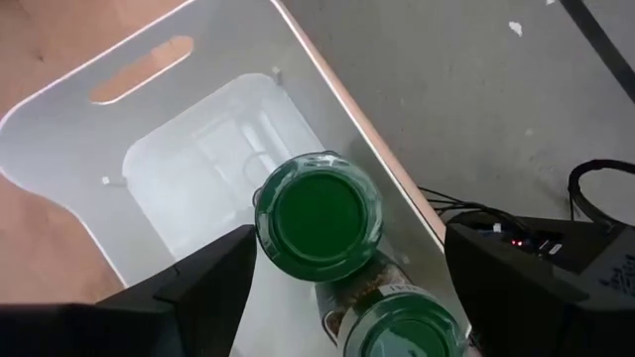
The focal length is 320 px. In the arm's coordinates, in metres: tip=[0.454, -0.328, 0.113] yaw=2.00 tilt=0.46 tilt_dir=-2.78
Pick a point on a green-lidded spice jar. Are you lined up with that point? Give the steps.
Green-lidded spice jar: pixel (387, 320)
Where the gripper would land: (349, 234)
Error right in the picture ≈ 0.012 m
Error up in the picture ≈ -0.026 m
Picture right, in the arm's axes = (cos(yaw), sin(yaw)) = (cos(2.00), sin(2.00)) = (-0.416, 0.909)
Picture up, in the arm's axes = (-sin(yaw), cos(yaw)) = (-0.909, -0.416)
Move = error right · picture right + error up · picture up = 0.012 · (-0.416, 0.909) + (-0.026) · (-0.909, -0.416) = (0.019, 0.022) m
Goal = tip + move = (0.454, -0.328) + (0.019, 0.022) = (0.473, -0.306) m
Length of the move = √(0.019² + 0.022²) = 0.029 m
Lined up (within 0.02 m)? 0.029 ≥ 0.02, so no
